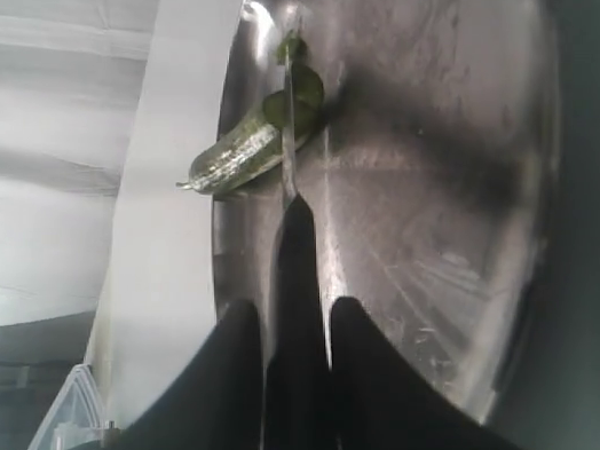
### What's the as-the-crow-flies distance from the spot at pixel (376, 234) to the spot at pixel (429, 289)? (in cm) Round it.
4 centimetres

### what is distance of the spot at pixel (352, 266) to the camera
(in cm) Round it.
22 centimetres

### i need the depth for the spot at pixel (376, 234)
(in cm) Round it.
21 centimetres

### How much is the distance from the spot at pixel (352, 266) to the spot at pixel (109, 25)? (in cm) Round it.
76 centimetres

